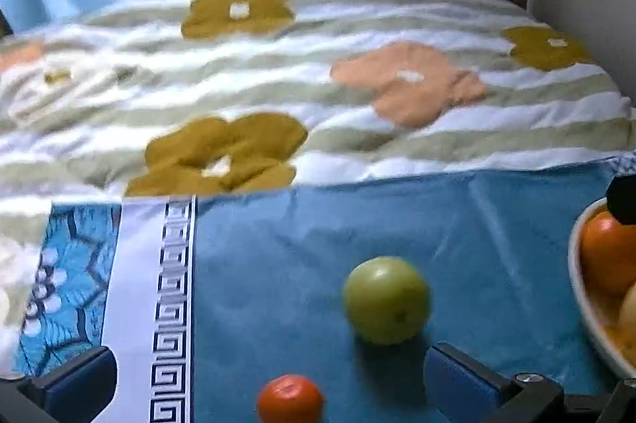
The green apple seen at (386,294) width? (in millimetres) 52 millimetres
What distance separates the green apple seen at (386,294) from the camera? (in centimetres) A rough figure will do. 28 centimetres
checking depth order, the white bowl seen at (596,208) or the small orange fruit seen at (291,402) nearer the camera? The small orange fruit
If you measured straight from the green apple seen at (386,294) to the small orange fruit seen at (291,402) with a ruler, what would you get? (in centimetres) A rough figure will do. 8 centimetres
